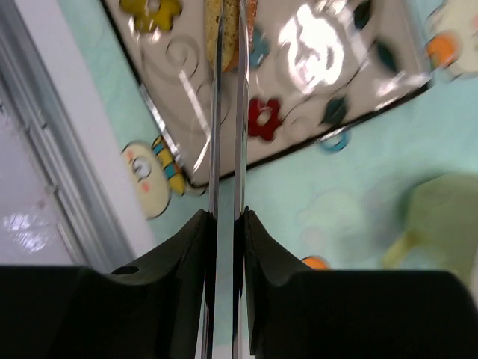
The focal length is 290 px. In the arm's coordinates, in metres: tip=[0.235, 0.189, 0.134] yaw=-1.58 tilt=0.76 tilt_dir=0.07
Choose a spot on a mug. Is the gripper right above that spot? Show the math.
Mug: at (441, 217)
Going straight down, the gripper lands at: (242, 185)
Offset right in the picture ≈ 0.133 m
Offset up in the picture ≈ -0.010 m
Picture right, in the arm's axes = (cos(yaw), sin(yaw)) = (cos(-1.58), sin(-1.58)) = (-0.009, -1.000)
Picture up, in the arm's axes = (-sin(yaw), cos(yaw)) = (1.000, -0.009)
Move = offset right · picture right + offset up · picture up = 0.133 · (-0.009, -1.000) + (-0.010) · (1.000, -0.009) = (-0.011, -0.133) m
Goal = tip + move = (0.235, 0.189) + (-0.011, -0.133) = (0.224, 0.056) m
Distance to move = √((-0.011)² + (-0.133)²) = 0.133 m
Lined up (within 0.02 m)? 0.133 ≥ 0.02, so no
